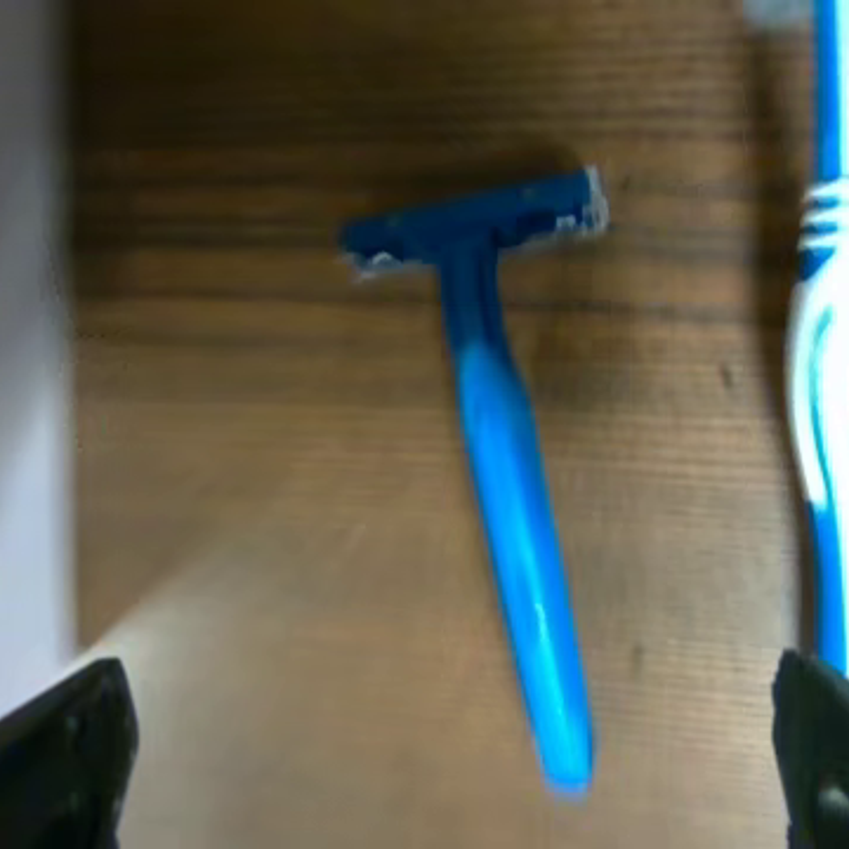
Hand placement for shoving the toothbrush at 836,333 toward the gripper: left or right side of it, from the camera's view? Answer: Right.
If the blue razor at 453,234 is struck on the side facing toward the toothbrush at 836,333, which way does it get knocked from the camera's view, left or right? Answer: Left.
